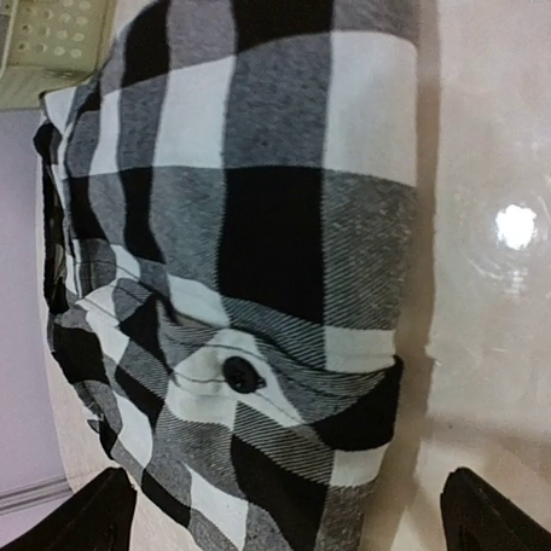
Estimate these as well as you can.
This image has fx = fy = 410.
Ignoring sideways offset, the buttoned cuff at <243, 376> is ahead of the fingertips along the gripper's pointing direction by 4.1 cm.
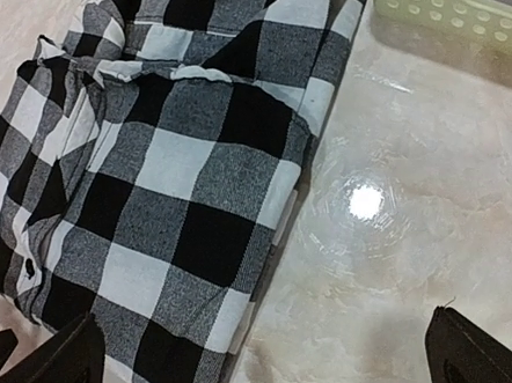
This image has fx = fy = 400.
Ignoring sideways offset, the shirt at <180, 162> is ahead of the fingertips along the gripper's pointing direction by 13.5 cm.
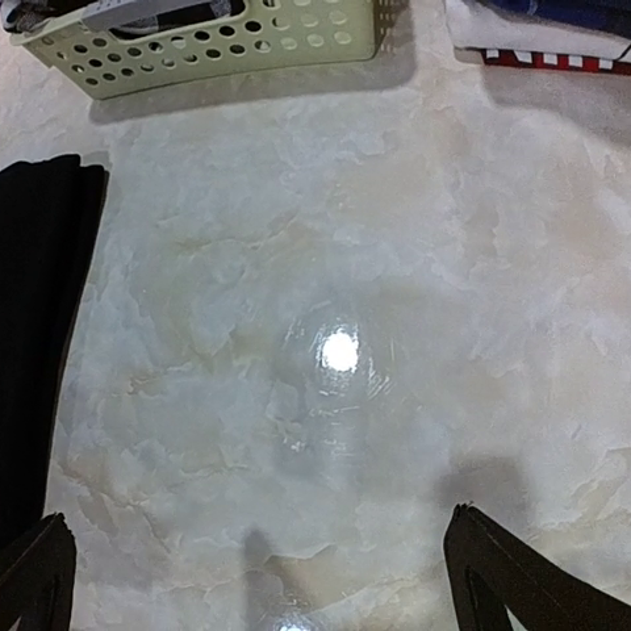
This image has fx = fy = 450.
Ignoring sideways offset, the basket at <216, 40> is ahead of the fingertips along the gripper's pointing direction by 19.1 cm.
